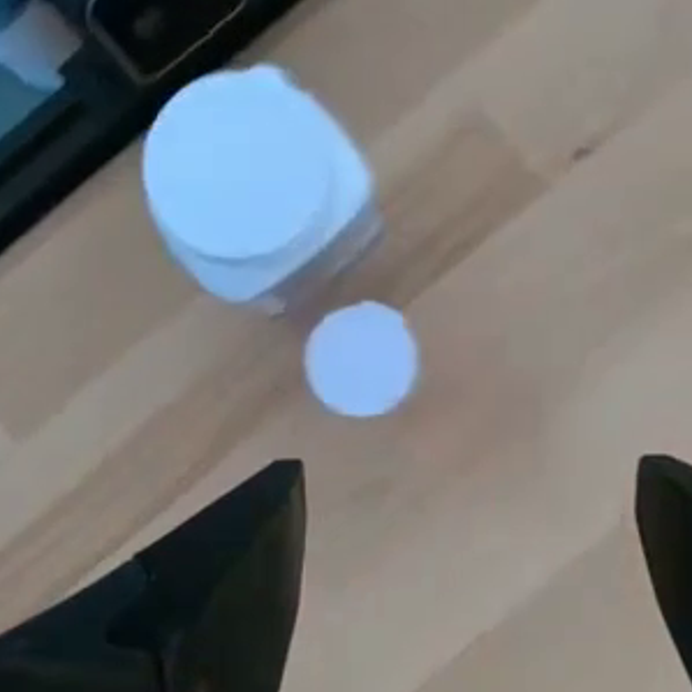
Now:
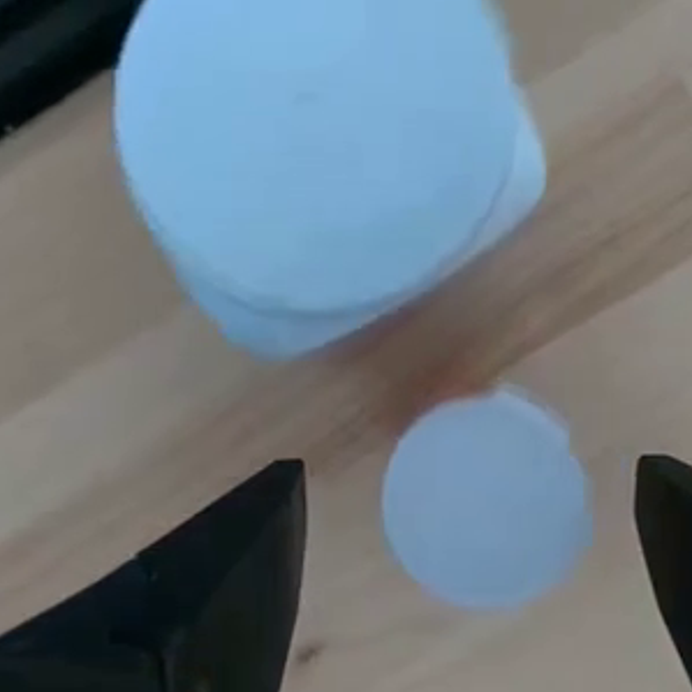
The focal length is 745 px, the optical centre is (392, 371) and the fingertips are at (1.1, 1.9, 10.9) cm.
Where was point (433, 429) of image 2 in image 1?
[332, 325]
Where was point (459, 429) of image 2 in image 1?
[344, 323]
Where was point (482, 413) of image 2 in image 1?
[357, 312]
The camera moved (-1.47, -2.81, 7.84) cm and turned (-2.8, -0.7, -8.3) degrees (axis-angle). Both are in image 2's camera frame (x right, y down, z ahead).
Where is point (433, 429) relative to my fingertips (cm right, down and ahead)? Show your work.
Same point in image 1: (332, 325)
Lens distortion: small
Corrected for the turn = (332, 325) rotated by (2.8, 0.7, 8.3) degrees = (351, 281)
Parallax in y = 281 - 429 = -148 px
Pixels from centre = 281 - 371 = -90 px
Depth = (focal length × move down - pixels from centre × move ahead) / parallax = (745 × (-2.81) - (-90) × 7.84) / (-148) = (-2093.45 - (-705.6)) / (-148) = -1387.85 / (-148) = 9.4 cm
Right of the camera = (x - centre x) × depth / focal length = (433 - 392) × 9.4 / 745 = 0.5 cm
Down from the camera = (y - centre y) × depth / focal length = (429 - 371) × 9.4 / 745 = 0.7 cm
Offset = (right, down, depth) - fingertips = (0.5, 0.7, 9.4) - (1.1, 1.9, 10.9) = (-0.6, -1.2, -1.5) cm
Is that point where the fingertips would close? maybe
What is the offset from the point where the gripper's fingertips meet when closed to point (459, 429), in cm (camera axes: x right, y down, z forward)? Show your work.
Same point in image 1: (344, 323)
Lens distortion: small
Corrected for the turn = (344, 323) rotated by (2.8, 0.7, 8.3) degrees = (363, 281)
Parallax in y = 281 - 429 = -148 px
Pixels from centre = 281 - 371 = -90 px
Depth = (focal length × move down - pixels from centre × move ahead) / parallax = (745 × (-2.81) - (-90) × 7.84) / (-148) = (-2093.45 - (-705.6)) / (-148) = -1387.85 / (-148) = 9.4 cm
Right of the camera = (x - centre x) × depth / focal length = (459 - 392) × 9.4 / 745 = 0.8 cm
Down from the camera = (y - centre y) × depth / focal length = (429 - 371) × 9.4 / 745 = 0.7 cm
Offset = (right, down, depth) - fingertips = (0.8, 0.7, 9.4) - (1.1, 1.9, 10.9) = (-0.3, -1.2, -1.5) cm
Is that point where the fingertips would close? maybe
